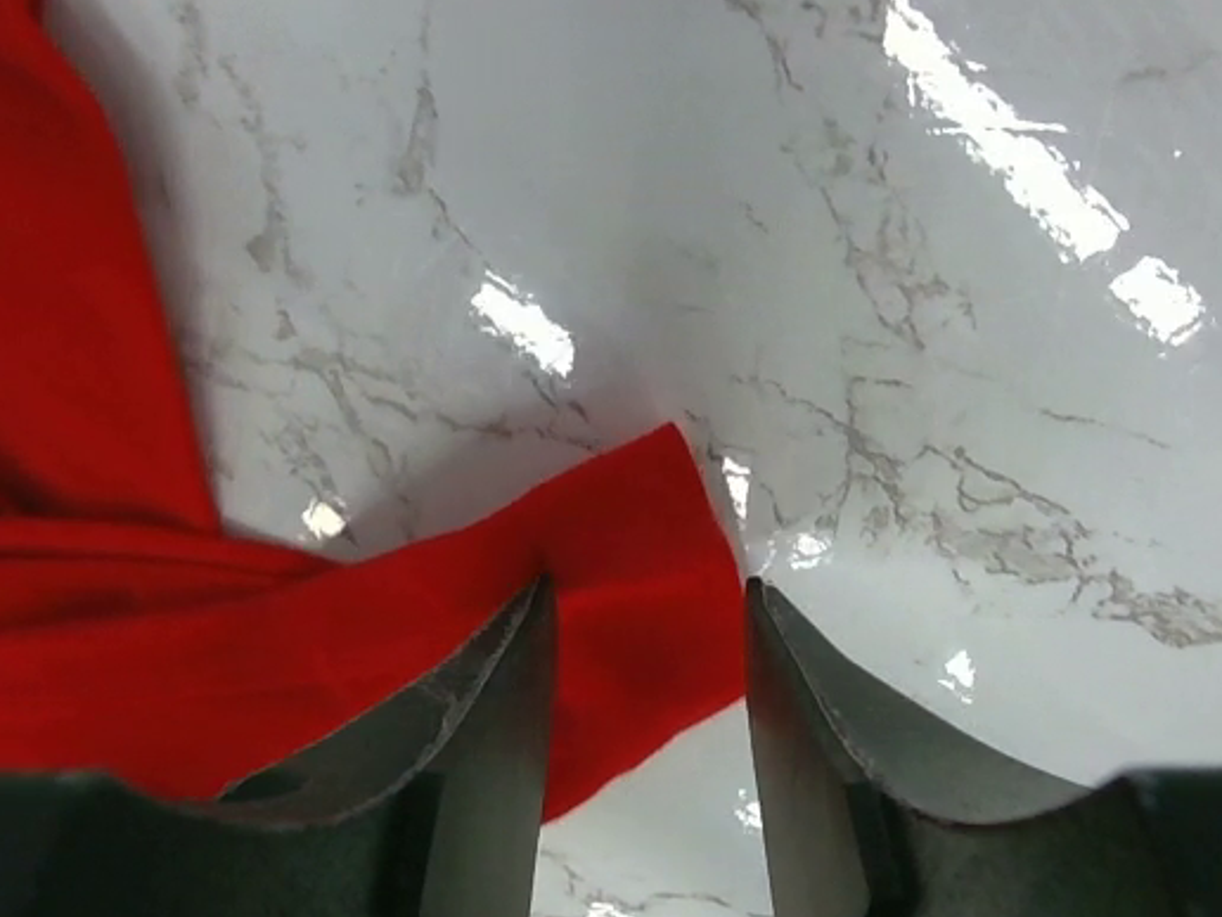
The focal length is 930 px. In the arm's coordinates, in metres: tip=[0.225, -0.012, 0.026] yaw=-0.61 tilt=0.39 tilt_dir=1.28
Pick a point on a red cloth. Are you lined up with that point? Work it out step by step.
Red cloth: pixel (91, 629)
Where the gripper would land: (656, 562)
Error right in the image ≈ -0.103 m
Error up in the image ≈ -0.016 m
Image right, in the arm's axes = (cos(yaw), sin(yaw)) = (cos(-0.61), sin(-0.61)) = (0.820, -0.573)
Image up, in the arm's axes = (-sin(yaw), cos(yaw)) = (0.573, 0.820)
Move = error right * image right + error up * image up = -0.103 * (0.820, -0.573) + (-0.016) * (0.573, 0.820) = (-0.094, 0.046) m
Goal = tip + move = (0.225, -0.012) + (-0.094, 0.046) = (0.131, 0.034) m
Distance to move = sqrt((-0.094)^2 + 0.046^2) = 0.105 m
Lined up (within 0.02 m)? 0.105 >= 0.02, so no
